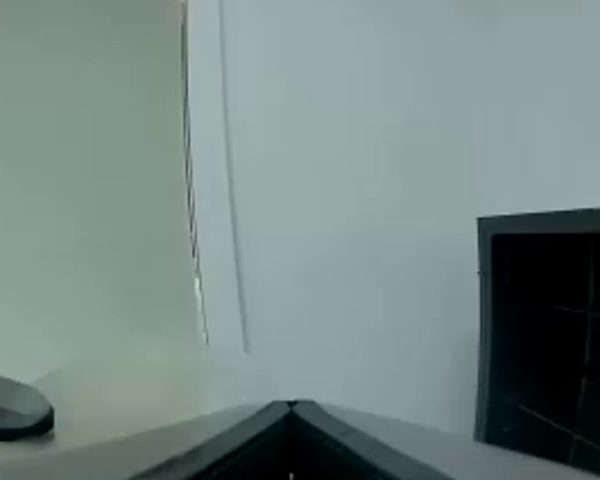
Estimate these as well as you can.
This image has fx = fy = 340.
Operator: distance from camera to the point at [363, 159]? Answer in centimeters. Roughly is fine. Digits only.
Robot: 87
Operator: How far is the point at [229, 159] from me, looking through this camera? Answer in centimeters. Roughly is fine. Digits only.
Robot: 80
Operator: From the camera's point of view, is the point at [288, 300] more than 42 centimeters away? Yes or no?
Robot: yes
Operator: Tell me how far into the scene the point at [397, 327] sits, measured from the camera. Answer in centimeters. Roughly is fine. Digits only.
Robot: 88
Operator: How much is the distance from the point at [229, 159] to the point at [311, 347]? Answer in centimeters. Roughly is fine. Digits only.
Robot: 51
